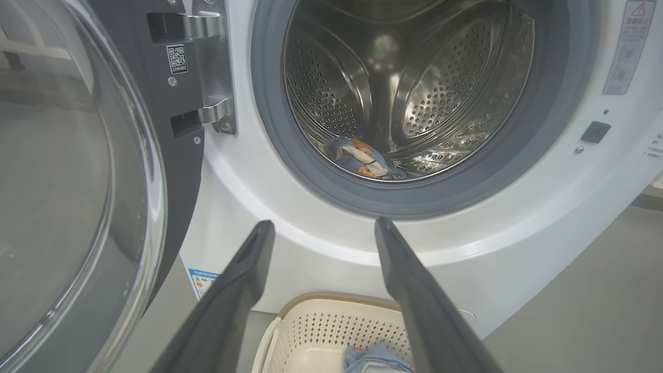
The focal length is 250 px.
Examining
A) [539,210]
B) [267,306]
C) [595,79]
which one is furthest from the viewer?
[267,306]

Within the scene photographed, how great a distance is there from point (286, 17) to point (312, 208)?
0.705 feet

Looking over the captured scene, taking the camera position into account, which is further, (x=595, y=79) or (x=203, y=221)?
(x=203, y=221)

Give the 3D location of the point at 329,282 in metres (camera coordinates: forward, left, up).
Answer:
(0.407, 0.001, -0.161)

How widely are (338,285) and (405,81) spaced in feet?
1.36

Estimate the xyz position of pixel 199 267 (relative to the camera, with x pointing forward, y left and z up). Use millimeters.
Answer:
(406, 207, -136)

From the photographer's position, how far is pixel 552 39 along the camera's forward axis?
0.23 metres

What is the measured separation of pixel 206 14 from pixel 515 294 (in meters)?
0.54

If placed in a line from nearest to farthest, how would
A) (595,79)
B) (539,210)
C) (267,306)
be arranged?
(595,79) < (539,210) < (267,306)

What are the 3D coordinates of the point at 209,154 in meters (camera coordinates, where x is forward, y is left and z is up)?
(0.286, 0.134, 0.030)

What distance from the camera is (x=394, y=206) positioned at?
1.086ft

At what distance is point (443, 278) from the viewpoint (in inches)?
15.09

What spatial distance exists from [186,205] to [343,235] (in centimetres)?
20.7

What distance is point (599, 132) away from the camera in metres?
0.25

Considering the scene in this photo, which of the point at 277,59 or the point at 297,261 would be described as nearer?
the point at 277,59

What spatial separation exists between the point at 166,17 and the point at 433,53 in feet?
1.54

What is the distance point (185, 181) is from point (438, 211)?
0.29 metres

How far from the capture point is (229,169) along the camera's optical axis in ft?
0.99

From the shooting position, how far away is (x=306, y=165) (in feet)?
0.99

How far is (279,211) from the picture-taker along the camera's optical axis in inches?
13.40

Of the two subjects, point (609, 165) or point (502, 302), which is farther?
point (502, 302)

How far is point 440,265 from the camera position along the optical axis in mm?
365

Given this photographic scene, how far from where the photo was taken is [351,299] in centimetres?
41.9
